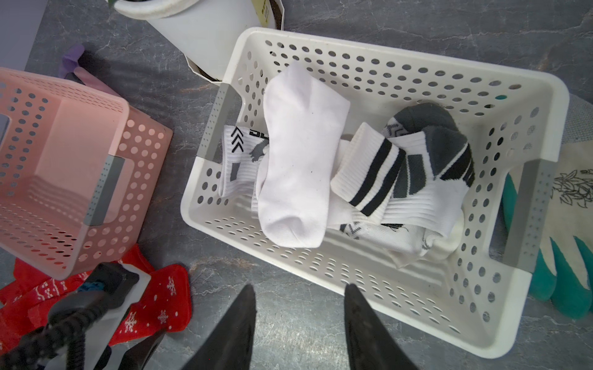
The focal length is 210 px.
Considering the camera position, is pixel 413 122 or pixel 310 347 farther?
pixel 310 347

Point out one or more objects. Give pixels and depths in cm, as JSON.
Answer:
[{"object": "white basket", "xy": [384, 297], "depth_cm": 18.2}, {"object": "plain white sock", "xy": [298, 160], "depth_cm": 20.7}]

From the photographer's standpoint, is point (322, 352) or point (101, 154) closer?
point (322, 352)

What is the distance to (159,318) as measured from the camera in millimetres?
286

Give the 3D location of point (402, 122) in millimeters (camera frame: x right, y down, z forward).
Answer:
(112, -57, 221)

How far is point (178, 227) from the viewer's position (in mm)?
303

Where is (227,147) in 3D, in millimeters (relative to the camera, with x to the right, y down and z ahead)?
(-79, -35, 234)

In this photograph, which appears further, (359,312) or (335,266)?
(335,266)

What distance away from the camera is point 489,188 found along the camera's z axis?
202mm

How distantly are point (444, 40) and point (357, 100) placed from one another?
12.9 cm

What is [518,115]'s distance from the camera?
7.38 inches

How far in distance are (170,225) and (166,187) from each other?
55 millimetres

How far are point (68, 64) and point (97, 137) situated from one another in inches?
5.26

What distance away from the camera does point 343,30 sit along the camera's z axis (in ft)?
0.957

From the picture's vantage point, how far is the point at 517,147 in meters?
0.179

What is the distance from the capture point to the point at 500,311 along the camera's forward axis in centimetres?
15.0

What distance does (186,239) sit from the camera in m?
0.298

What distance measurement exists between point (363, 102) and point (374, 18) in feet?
0.385
